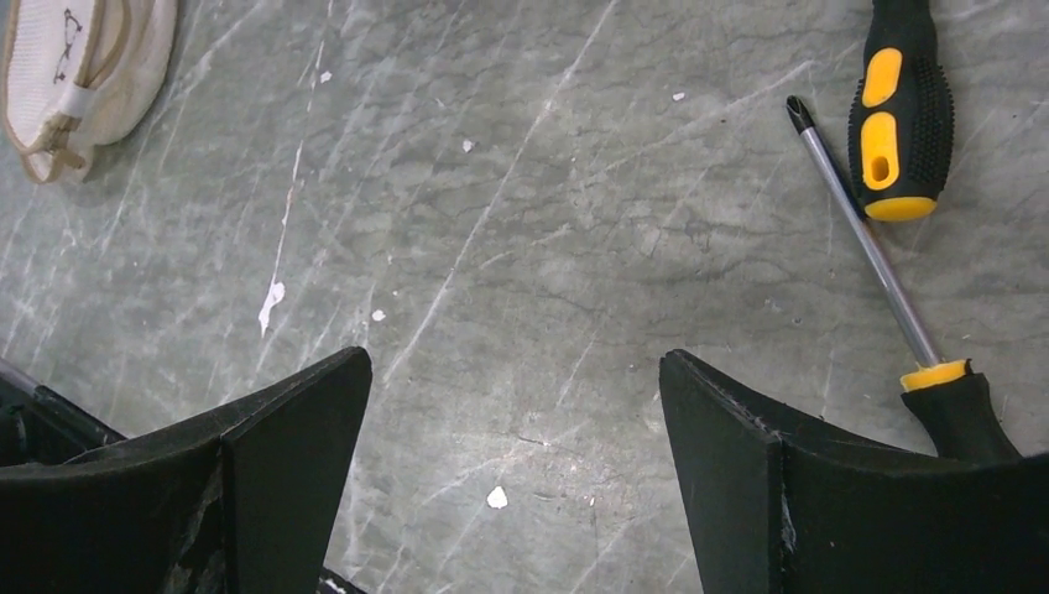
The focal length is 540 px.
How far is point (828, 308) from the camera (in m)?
0.180
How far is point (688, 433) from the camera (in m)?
0.122
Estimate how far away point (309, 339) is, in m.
0.291
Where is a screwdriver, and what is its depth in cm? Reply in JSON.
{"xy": [901, 116], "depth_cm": 15.3}
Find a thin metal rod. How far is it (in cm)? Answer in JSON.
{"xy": [919, 343], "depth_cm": 16.2}
